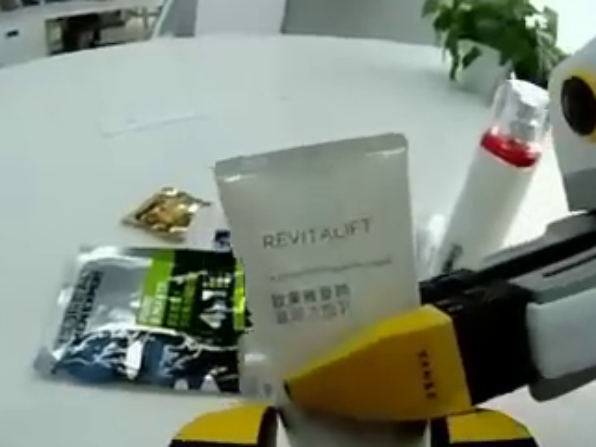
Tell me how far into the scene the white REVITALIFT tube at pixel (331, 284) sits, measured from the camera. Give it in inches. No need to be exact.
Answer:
That's 4 inches.
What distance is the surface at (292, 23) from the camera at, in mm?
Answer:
Depth: 3516 millimeters.
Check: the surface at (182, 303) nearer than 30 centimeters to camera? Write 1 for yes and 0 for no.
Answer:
1
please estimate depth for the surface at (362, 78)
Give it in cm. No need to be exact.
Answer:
About 81 centimeters.
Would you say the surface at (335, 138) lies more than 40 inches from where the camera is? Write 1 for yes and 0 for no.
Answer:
0
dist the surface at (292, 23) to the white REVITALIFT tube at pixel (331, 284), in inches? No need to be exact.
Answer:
156 inches or so.
